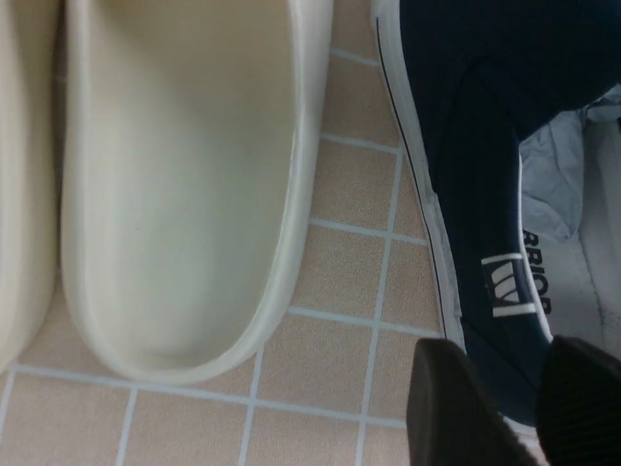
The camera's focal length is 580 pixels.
cream slides pixel	(x=169, y=193)
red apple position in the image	Not in view.
